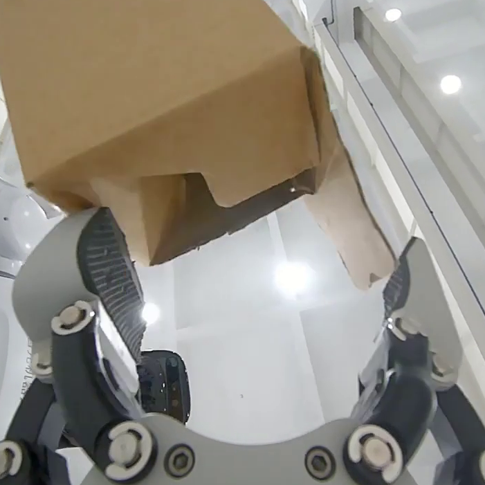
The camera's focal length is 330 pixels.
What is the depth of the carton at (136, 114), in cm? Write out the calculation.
Real span ≈ 8.4 cm
Edges: (16, 145), (320, 67)
Apparent span = √((320 - 16)² + (145 - 67)²) = 314 px
Depth = focal length · real span / apparent span = 330 · 8.4 / 314 = 8.8 cm
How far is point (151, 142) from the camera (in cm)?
8.7
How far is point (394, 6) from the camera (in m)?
5.182
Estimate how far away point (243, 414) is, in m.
4.600
